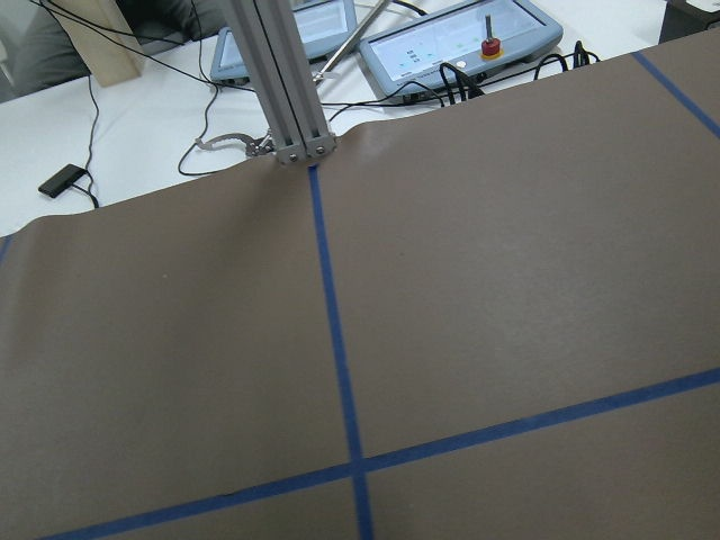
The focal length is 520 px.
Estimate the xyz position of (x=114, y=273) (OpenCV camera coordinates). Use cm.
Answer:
(-23.8, 0.6, 50.1)

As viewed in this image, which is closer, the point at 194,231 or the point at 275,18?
the point at 275,18

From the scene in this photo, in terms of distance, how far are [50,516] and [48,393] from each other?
104 millimetres

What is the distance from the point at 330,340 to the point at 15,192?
62.8cm

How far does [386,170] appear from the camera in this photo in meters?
0.52

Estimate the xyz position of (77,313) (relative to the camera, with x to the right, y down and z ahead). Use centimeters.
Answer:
(-26.2, 4.2, 48.0)

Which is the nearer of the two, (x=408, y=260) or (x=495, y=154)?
(x=408, y=260)

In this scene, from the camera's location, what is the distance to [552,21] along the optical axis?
2.467 ft

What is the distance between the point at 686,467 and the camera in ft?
1.08

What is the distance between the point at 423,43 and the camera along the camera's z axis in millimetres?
772

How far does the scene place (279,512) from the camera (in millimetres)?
353

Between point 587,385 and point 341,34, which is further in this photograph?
point 341,34

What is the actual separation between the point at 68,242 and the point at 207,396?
25.5 cm

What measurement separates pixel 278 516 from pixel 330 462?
0.05 meters

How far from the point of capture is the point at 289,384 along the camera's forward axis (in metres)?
0.41

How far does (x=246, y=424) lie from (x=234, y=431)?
0.034 ft

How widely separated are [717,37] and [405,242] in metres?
0.42

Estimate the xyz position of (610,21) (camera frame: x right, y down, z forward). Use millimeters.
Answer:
(376, -371, 779)

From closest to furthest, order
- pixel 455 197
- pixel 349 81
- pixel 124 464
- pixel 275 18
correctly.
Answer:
pixel 124 464 < pixel 275 18 < pixel 455 197 < pixel 349 81

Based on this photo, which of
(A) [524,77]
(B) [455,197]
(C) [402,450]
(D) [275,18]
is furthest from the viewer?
(A) [524,77]

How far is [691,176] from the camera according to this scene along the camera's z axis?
457 mm

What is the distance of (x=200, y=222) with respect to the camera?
52.2 centimetres

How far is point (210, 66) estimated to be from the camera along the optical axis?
0.89 metres
